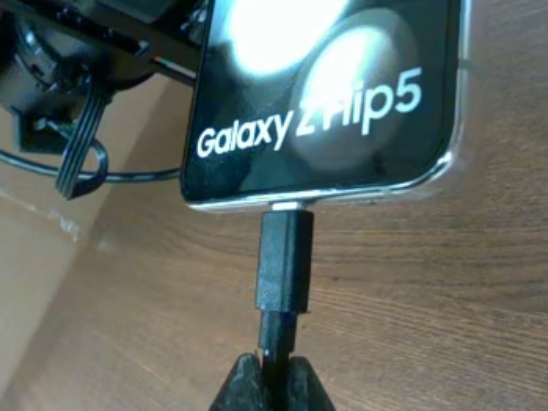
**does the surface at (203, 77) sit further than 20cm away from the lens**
nope

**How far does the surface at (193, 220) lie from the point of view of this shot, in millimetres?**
490mm

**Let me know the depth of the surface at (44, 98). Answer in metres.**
0.212m

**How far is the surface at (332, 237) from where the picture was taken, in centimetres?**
32.2cm

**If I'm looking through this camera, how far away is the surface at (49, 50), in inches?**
7.3in

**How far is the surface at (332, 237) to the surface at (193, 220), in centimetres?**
20.3cm

